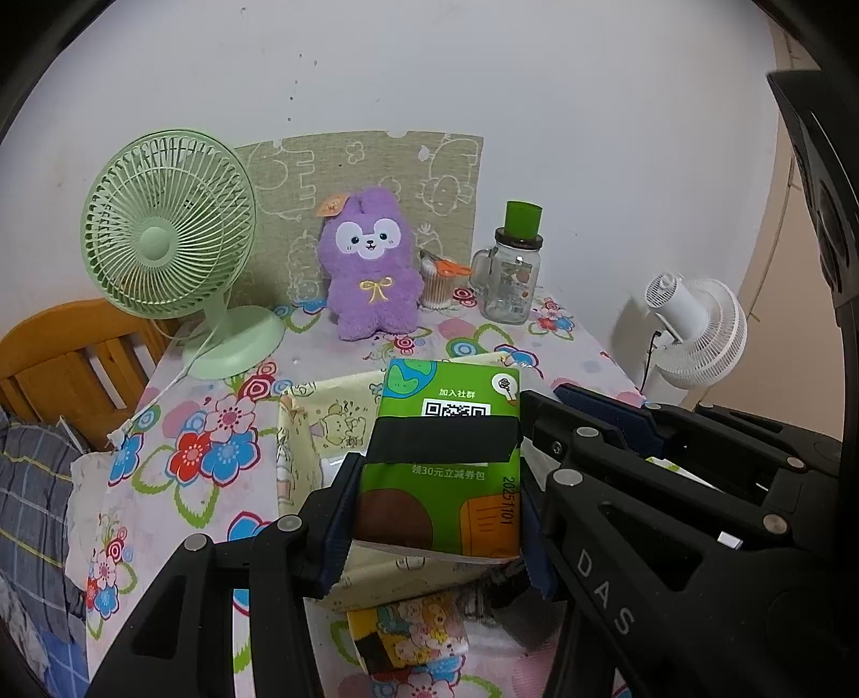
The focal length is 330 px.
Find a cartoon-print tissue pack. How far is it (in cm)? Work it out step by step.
Location: (439, 481)
Edges: (367, 455), (519, 465)
Apparent size = sqrt((519 - 367)^2 + (465 - 455)^2) = 152 px
True size ≈ 4.9 cm
Depth = focal length * true size / apparent size = 330 * 4.9 / 152 = 10.6 cm
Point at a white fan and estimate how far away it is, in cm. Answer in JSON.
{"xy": [705, 318], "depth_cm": 55.7}
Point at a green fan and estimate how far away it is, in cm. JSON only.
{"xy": [168, 226], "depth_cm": 21.3}
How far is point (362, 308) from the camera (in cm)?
43.0
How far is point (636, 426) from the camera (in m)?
0.102
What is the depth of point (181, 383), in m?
0.368
